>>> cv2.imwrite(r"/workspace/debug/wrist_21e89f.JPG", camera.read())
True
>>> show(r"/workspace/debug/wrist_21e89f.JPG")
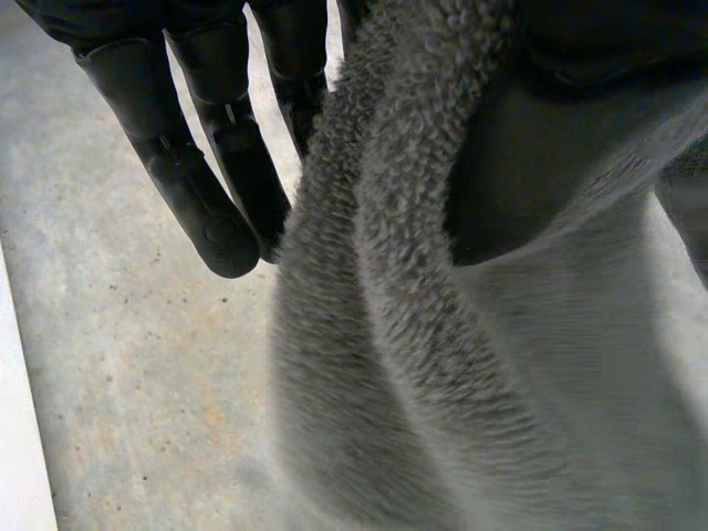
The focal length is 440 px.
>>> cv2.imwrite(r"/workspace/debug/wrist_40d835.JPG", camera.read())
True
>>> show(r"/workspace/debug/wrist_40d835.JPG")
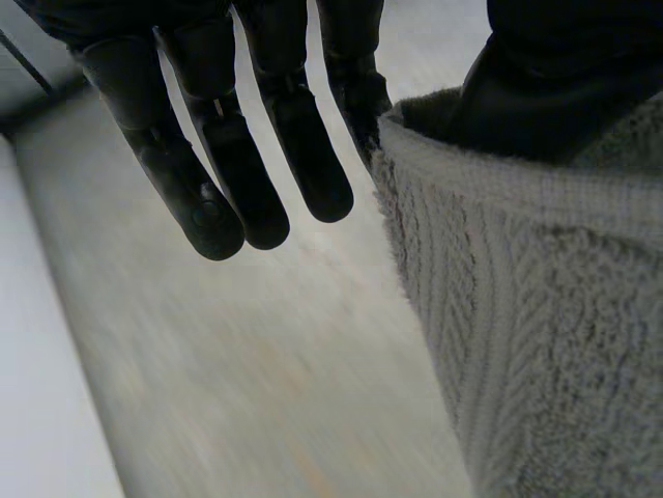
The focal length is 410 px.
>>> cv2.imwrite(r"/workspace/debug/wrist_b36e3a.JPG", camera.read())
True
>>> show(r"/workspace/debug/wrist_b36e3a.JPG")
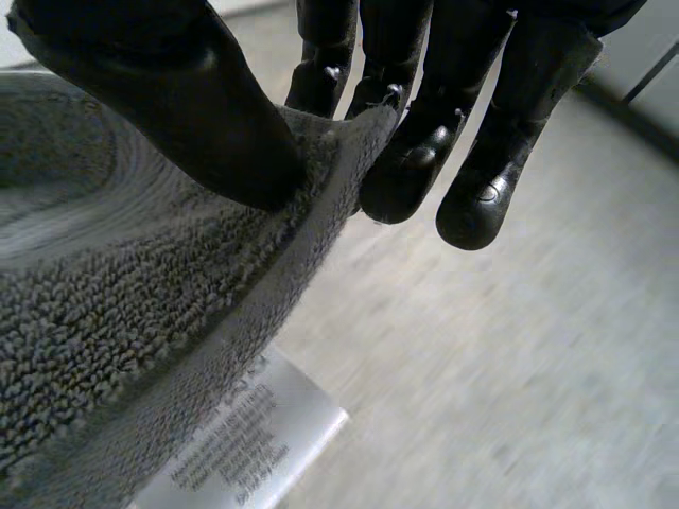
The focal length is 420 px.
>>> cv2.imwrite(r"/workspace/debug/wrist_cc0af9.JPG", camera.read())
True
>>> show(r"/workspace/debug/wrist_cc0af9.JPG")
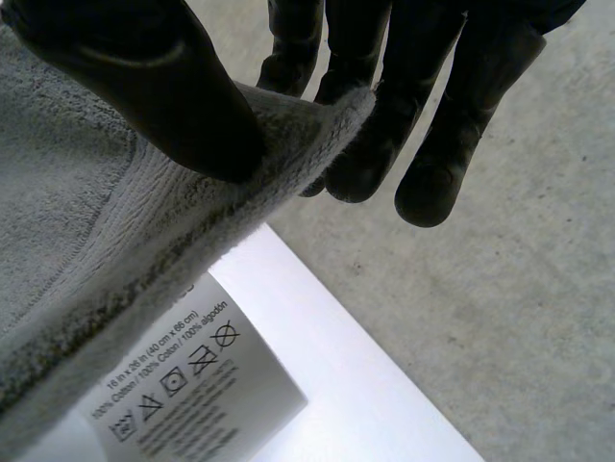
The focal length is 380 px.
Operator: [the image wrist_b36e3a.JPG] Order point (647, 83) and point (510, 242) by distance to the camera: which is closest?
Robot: Point (510, 242).
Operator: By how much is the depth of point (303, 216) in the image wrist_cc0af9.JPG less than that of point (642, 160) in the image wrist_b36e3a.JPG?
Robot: 25 centimeters.
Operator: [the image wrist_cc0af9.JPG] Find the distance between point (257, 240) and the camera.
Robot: 70 centimeters.
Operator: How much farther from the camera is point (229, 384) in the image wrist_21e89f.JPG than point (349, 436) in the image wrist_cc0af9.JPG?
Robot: 15 centimeters.
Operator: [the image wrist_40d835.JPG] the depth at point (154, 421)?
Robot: 59 centimeters.
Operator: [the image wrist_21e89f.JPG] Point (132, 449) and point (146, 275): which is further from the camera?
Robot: Point (146, 275).
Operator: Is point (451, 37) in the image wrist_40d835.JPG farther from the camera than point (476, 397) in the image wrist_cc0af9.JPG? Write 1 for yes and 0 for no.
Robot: 1
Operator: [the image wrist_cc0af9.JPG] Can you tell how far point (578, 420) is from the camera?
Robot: 57 centimeters.
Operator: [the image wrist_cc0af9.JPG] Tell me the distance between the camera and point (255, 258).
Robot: 64 centimeters.
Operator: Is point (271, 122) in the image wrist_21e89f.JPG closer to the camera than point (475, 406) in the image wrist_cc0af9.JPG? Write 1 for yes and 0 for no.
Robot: 0
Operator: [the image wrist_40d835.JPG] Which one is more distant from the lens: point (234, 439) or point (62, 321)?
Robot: Point (62, 321).
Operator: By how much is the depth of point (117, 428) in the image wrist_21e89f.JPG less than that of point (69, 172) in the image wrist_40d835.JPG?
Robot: 33 centimeters.
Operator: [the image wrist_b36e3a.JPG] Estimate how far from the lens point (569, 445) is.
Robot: 62 centimeters.
